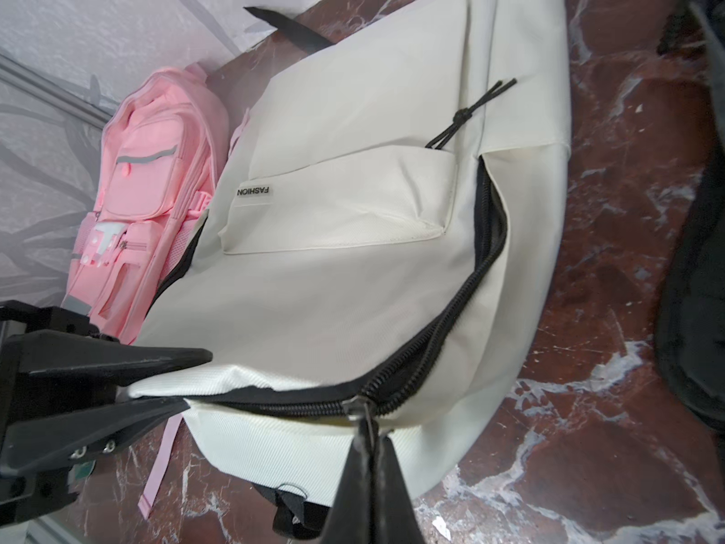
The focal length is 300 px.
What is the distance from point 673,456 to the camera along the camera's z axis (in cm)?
17.1

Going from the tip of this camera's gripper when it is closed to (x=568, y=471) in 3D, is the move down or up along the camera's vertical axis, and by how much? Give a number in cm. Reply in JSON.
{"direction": "down", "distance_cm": 6.9}

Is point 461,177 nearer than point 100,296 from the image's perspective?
Yes

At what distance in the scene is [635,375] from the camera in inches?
7.31

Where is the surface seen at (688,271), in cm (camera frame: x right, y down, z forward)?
(19.5, 0.0, 17.8)

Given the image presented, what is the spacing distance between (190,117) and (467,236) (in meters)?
0.443

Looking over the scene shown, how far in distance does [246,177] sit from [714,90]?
0.382 m

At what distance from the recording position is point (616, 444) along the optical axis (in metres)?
0.184

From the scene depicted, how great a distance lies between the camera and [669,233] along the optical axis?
18.9cm

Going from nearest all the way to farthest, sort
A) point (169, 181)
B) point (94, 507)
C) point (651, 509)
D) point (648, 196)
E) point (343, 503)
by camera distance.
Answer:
1. point (343, 503)
2. point (651, 509)
3. point (648, 196)
4. point (169, 181)
5. point (94, 507)

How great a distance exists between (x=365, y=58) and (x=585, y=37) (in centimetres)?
18.8

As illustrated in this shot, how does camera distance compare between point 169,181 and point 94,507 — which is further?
point 94,507

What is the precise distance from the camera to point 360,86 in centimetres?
30.4

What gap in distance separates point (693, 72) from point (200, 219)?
435 mm

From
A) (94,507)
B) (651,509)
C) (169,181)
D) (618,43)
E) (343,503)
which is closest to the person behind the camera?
(343,503)

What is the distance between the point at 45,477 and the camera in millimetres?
163

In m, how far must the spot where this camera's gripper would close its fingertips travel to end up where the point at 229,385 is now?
0.087

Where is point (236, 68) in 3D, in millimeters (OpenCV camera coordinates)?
(-204, -308, 502)

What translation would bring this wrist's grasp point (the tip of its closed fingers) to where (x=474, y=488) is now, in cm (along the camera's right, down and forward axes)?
(7.8, 9.6, 12.4)

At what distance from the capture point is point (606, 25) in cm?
23.2

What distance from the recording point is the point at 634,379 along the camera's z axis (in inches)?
7.30

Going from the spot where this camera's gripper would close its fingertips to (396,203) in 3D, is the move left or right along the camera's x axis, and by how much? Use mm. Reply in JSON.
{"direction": "right", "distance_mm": 23}

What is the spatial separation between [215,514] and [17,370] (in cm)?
28.0

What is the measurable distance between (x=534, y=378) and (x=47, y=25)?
2.737 feet

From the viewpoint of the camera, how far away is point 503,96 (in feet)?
0.675

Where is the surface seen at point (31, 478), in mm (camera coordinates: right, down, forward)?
(-166, 97, 156)

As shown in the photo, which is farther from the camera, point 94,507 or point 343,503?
point 94,507
